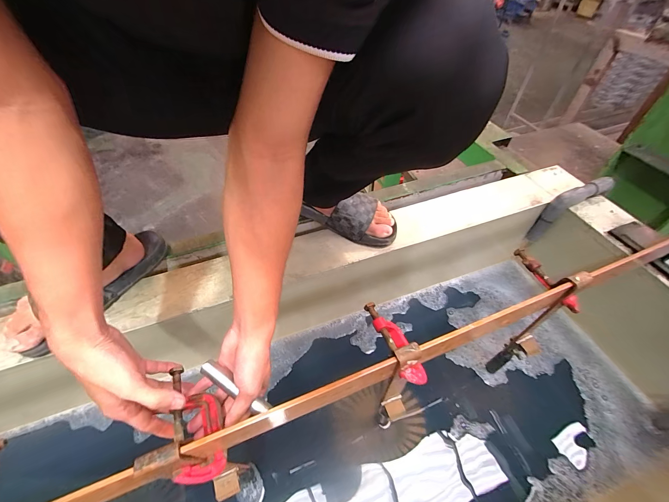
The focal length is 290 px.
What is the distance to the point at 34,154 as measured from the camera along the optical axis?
0.238 metres

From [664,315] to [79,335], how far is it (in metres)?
0.958

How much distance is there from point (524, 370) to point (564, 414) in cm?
10.0

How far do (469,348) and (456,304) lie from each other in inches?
4.72

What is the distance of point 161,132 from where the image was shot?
36.7 centimetres

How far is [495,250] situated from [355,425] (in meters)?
0.613

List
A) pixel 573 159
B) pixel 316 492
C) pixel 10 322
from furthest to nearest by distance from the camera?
pixel 573 159 → pixel 316 492 → pixel 10 322

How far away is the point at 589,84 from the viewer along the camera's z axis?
1.744 metres

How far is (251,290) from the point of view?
1.103 feet

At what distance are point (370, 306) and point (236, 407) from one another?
8.46 inches

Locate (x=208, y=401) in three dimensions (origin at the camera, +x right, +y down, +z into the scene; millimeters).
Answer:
(-162, 193, 365)

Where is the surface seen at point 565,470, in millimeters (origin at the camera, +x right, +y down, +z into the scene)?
(434, 412, 537)

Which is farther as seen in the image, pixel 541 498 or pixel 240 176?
pixel 541 498

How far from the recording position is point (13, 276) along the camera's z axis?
1845 millimetres

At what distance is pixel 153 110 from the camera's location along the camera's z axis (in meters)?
0.358

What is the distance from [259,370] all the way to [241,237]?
169mm

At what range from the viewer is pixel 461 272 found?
2.650ft

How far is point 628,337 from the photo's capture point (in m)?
0.680

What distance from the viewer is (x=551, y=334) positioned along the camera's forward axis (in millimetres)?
698

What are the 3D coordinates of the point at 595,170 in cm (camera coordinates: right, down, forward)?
(129.1, -39.8, 141.1)

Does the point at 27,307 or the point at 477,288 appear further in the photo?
the point at 477,288

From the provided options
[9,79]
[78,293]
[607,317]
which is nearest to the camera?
[9,79]

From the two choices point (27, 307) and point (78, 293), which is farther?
point (27, 307)
